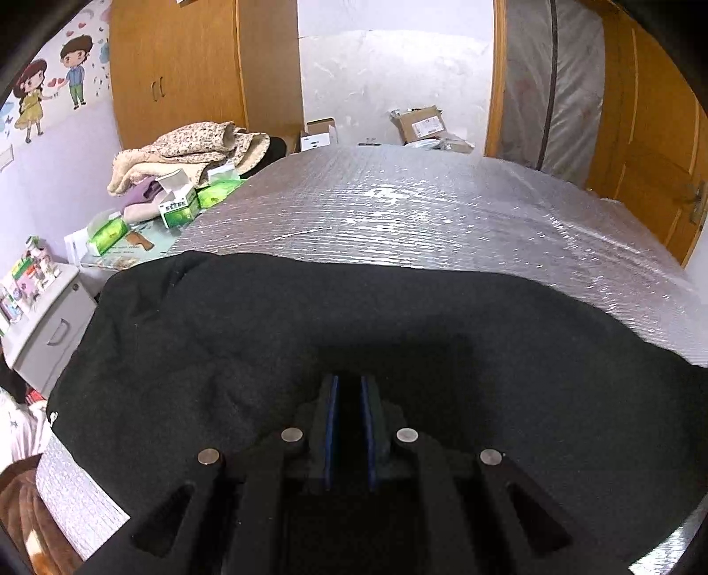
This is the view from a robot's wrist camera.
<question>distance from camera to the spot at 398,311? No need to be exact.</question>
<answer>6 inches</answer>
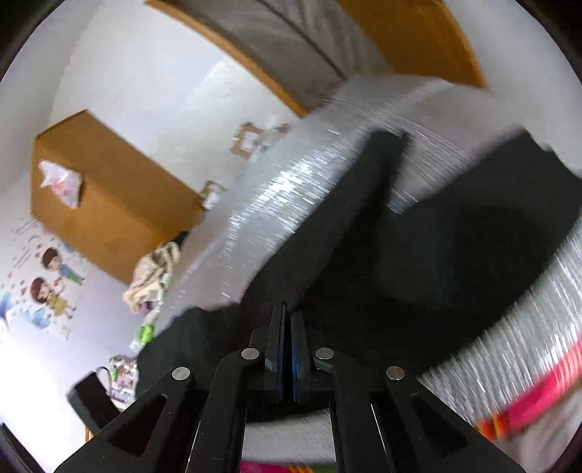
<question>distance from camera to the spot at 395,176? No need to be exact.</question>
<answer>8 inches</answer>
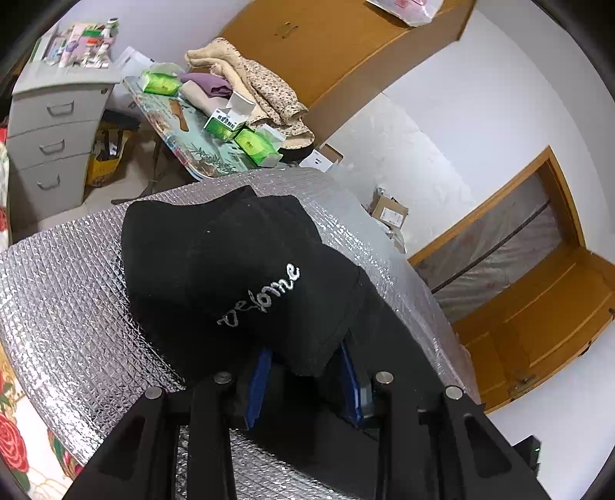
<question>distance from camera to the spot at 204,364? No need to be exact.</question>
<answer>4 inches</answer>
